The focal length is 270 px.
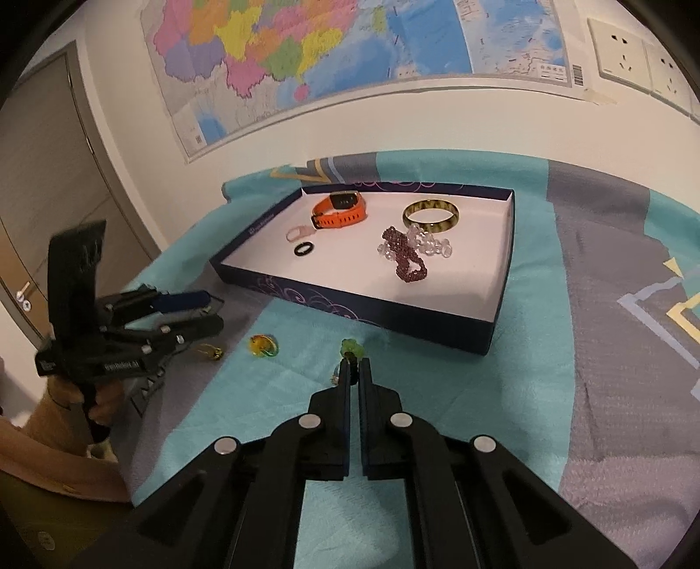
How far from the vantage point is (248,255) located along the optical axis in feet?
1.02

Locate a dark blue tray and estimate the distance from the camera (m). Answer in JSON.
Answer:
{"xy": [359, 309], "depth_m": 0.185}

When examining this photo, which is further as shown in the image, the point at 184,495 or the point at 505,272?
the point at 505,272

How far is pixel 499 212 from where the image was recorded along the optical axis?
248 millimetres

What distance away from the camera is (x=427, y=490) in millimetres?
50

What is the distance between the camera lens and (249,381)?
0.19 meters

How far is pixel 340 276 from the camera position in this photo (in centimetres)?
24.2

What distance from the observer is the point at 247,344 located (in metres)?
0.22

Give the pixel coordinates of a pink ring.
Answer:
[299,232]

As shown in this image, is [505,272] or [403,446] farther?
[505,272]

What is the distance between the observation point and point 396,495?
0.11 m

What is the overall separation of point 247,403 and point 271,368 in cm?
3.3

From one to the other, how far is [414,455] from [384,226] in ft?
0.84

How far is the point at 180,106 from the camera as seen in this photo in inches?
18.33

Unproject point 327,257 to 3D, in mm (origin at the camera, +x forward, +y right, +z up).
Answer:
(269, -25, 46)

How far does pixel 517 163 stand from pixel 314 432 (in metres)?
0.37

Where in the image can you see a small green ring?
(351, 349)

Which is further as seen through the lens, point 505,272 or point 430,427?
point 505,272

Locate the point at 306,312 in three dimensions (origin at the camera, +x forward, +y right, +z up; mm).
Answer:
(223, -38, -8)

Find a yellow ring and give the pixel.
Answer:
(263,346)

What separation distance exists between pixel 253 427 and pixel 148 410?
13.2cm
